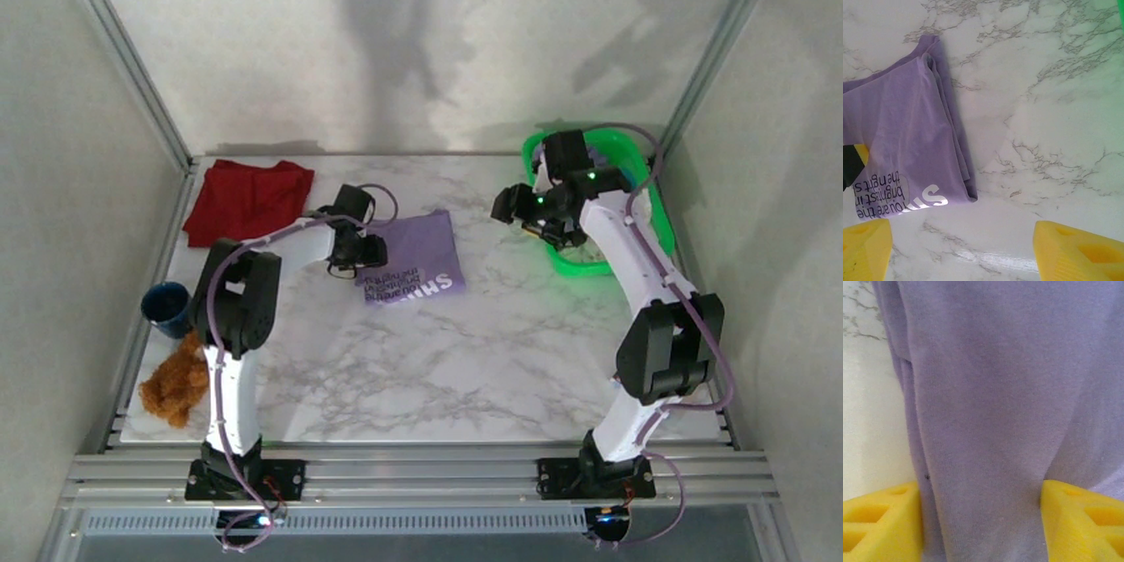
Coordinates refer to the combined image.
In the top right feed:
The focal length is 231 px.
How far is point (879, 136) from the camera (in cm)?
34.2
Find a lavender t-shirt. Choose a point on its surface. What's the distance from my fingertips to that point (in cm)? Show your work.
Where the fingertips would meet: pixel (962, 231), depth ≈ 9.3 cm
Lavender t-shirt: pixel (909, 135), depth ≈ 30.8 cm
Forward = object depth - fingertip depth = 30.8 - 9.3 = 21.5 cm
Right of the fingertips ≈ -7.0 cm
Down from the fingertips ≈ -4.5 cm
Total distance = √(forward² + right² + down²) = √(21.5² + (-7.0)² + (-4.5)²) = 23.1 cm
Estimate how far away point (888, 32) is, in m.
0.343
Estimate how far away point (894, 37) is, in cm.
33.8
